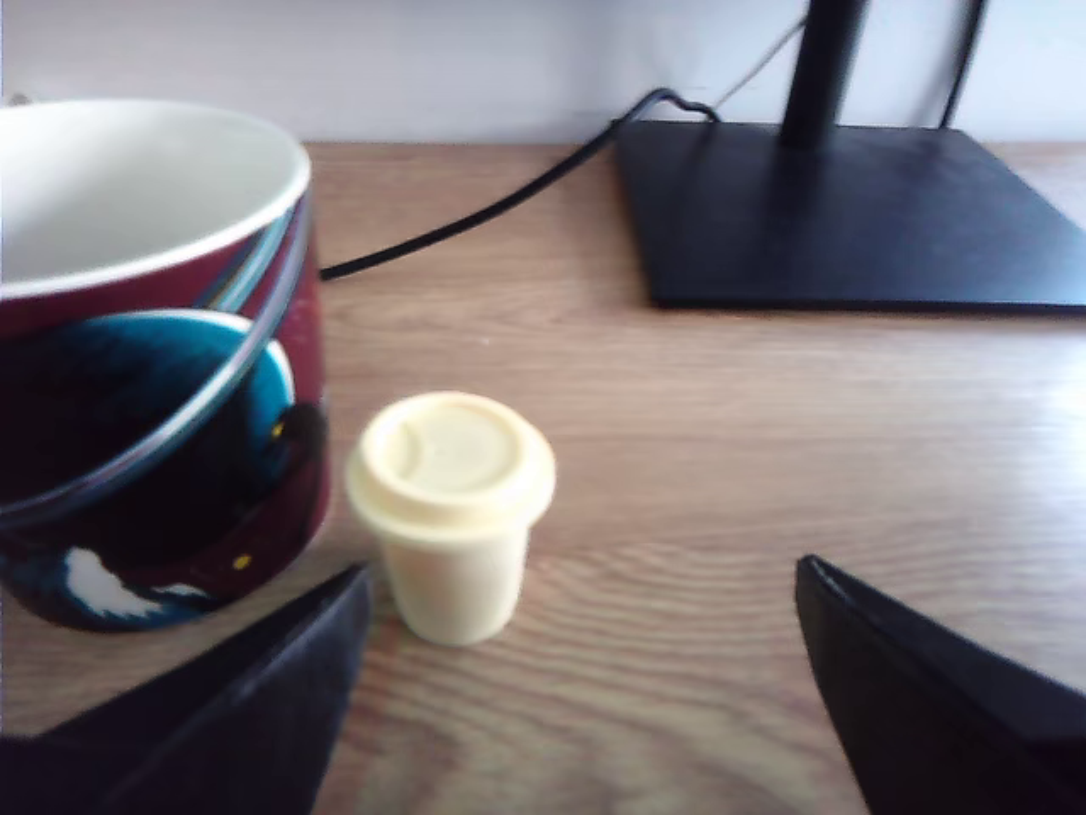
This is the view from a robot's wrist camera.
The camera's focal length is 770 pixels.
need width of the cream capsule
About 3.5 cm
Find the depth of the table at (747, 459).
About 20.5 cm
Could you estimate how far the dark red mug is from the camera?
About 11.6 cm
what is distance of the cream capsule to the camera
About 12.6 cm
